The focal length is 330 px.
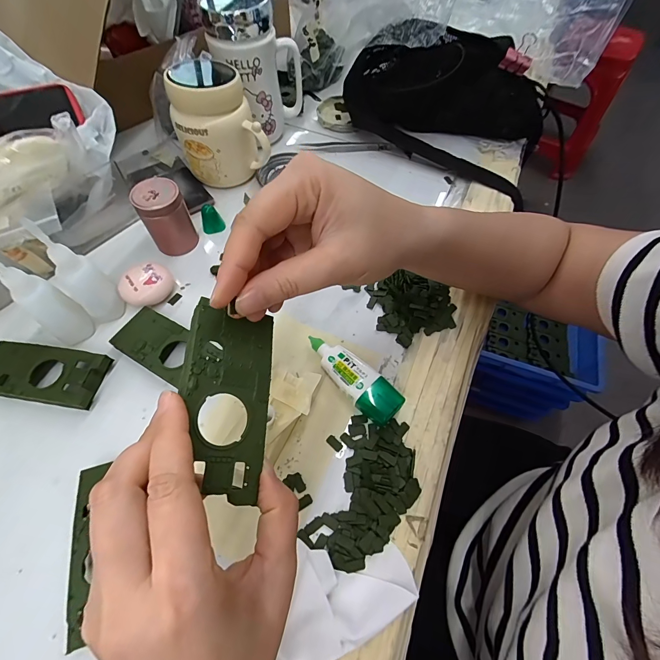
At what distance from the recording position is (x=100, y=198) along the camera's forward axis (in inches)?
13.36

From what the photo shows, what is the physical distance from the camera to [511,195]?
1.392 ft

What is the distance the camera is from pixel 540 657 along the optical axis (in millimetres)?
196

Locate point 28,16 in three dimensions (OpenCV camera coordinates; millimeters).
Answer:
(-341, -354, 377)

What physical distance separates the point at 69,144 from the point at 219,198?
0.148m

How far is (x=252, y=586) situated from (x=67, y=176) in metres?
0.364

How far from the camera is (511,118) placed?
44.4 cm

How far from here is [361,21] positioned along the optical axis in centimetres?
43.0

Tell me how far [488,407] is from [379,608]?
3.078ft

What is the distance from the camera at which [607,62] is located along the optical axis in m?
1.282

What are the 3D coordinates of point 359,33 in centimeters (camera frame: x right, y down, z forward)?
(4.0, -40.4, 45.4)

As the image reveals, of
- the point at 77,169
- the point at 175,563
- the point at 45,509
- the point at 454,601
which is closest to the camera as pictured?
the point at 175,563

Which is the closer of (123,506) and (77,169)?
(123,506)

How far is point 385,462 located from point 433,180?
361 mm

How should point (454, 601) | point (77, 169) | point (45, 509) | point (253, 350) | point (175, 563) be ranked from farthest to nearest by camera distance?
point (454, 601), point (77, 169), point (45, 509), point (253, 350), point (175, 563)

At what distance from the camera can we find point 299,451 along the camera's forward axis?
10.67 inches

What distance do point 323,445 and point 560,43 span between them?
65.2 cm

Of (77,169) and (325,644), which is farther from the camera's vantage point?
(77,169)

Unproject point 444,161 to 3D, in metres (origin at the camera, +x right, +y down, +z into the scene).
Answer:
(0.151, -0.221, 0.438)

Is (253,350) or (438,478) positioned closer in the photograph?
(253,350)

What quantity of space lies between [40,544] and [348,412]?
0.244 m

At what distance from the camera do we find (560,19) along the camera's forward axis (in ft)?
1.614

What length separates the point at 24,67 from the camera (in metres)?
0.341
